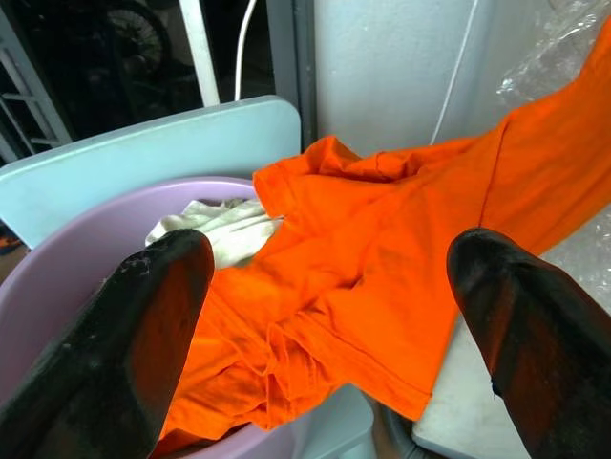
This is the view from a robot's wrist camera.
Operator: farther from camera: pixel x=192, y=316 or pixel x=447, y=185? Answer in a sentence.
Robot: Between pixel x=192, y=316 and pixel x=447, y=185, the more distant from the lens is pixel x=447, y=185.
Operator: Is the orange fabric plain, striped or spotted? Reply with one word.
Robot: Plain
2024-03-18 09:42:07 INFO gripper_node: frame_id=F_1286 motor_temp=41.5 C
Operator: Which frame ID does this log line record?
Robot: The log line records frame ID F_1286.
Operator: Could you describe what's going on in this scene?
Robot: A bright orange garment is stretched from a round purple tub up toward the right edge of the photo, with a whitish cloth also in the tub. Two dark gripper fingers frame the view, and behind them are a pale blue-green panel, a light wall and some clear plastic wrapping.
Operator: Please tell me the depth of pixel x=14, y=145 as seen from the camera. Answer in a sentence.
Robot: The camera's distance to pixel x=14, y=145 comes out to 108.1 cm.
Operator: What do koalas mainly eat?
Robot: Eucalyptus leaves
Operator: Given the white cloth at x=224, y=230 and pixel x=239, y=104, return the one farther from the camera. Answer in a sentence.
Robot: Ranking the white cloth at x=224, y=230 and pixel x=239, y=104 by depth, the farther comes out as pixel x=239, y=104.
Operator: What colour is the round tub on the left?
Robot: The tub is light purple.
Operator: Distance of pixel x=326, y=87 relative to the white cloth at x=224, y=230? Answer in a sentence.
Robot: The distance from the white cloth at x=224, y=230 to pixel x=326, y=87 is 58.3 cm.
